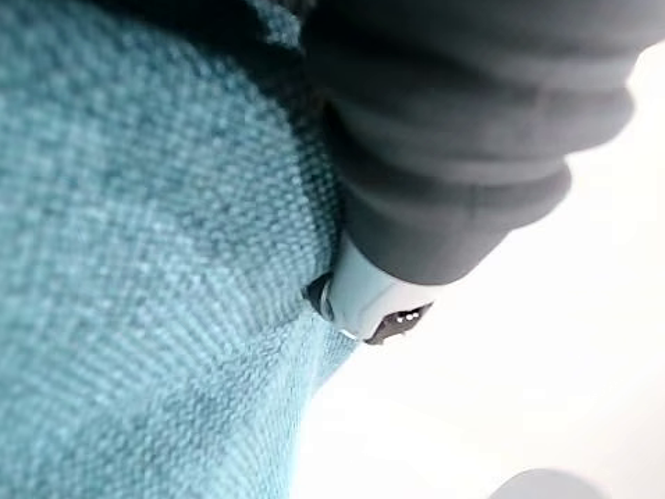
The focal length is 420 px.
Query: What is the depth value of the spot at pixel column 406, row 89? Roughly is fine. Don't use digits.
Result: six centimetres
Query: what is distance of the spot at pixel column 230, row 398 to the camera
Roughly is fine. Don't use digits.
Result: nine centimetres
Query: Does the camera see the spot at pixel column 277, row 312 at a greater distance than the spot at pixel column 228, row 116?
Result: yes
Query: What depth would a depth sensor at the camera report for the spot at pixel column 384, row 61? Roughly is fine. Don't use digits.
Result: six centimetres
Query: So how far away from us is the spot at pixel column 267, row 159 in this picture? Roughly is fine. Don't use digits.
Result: eight centimetres
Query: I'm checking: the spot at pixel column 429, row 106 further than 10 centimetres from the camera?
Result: no
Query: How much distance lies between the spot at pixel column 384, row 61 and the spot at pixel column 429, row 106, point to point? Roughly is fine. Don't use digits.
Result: one centimetre
